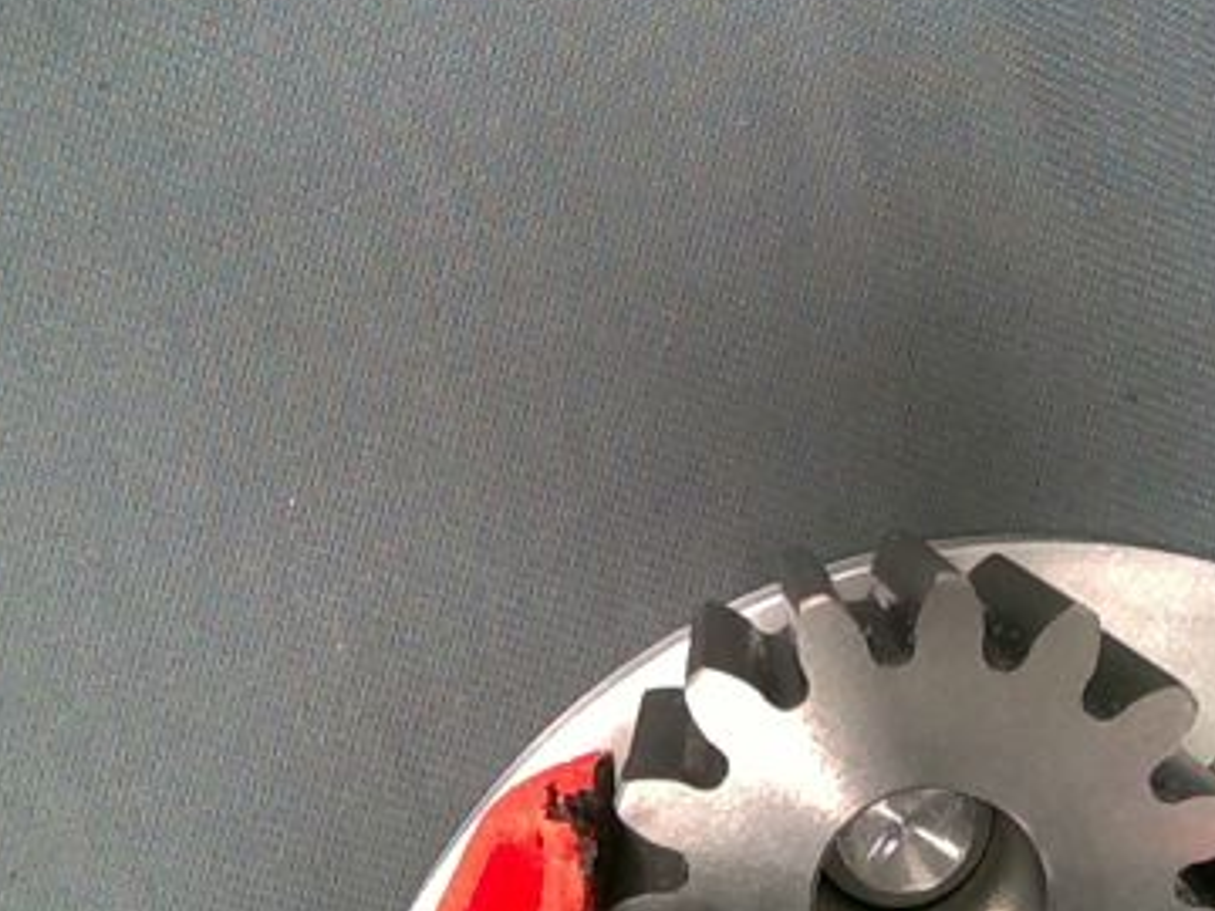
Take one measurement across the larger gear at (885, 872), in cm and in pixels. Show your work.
True size: about 3.5 cm
Edges: (635, 859), (1181, 888)
Size in the image = sqrt((1181 - 635)^2 + (888 - 859)^2) = 547 px
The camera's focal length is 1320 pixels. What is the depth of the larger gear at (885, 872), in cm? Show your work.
Distance from the camera = focal length * true size / size in the image = 1320 * 3.5 / 547 = 8.4 cm
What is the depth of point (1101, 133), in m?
0.134
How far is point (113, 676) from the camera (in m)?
0.127
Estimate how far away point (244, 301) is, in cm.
12.6
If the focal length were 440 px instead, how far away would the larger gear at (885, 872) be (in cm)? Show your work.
Distance from the camera = focal length * true size / size in the image = 440 * 3.5 / 547 = 2.8 cm
